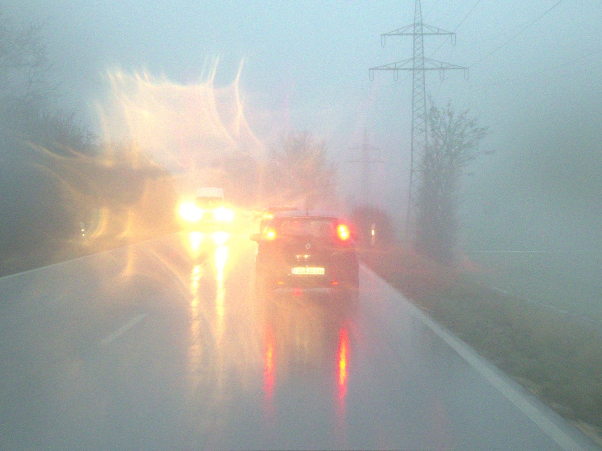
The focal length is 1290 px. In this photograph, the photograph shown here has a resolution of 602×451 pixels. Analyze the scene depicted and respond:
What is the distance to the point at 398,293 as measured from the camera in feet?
63.8

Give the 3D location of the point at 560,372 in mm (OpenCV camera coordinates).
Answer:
(2398, 1350, 11872)

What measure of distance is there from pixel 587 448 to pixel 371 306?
11.2 metres

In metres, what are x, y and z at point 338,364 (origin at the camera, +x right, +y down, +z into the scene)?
(0.57, 2.09, 19.52)

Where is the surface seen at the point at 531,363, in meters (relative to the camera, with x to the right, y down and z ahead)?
(2.22, 1.32, 12.38)

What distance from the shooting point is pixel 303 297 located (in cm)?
1958

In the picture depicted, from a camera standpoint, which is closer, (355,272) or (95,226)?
(355,272)

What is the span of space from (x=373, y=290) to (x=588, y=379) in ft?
27.6

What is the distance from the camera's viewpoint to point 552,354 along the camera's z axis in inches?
524

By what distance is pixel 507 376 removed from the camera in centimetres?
1156

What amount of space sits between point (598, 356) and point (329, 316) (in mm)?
7724

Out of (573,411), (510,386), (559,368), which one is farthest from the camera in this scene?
(559,368)

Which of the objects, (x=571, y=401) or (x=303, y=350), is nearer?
(x=571, y=401)

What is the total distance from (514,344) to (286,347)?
6267 millimetres

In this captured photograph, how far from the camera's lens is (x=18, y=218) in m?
55.4

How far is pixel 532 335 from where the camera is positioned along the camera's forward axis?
48.1ft

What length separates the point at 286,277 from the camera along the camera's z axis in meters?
19.6

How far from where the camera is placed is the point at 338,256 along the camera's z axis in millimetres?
19582

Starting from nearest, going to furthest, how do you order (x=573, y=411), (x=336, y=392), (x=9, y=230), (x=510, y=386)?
1. (x=573, y=411)
2. (x=510, y=386)
3. (x=336, y=392)
4. (x=9, y=230)

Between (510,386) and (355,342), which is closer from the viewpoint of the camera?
(510,386)

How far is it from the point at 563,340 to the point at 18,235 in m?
44.6

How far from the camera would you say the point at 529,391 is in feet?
35.1

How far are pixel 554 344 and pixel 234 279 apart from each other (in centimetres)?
713
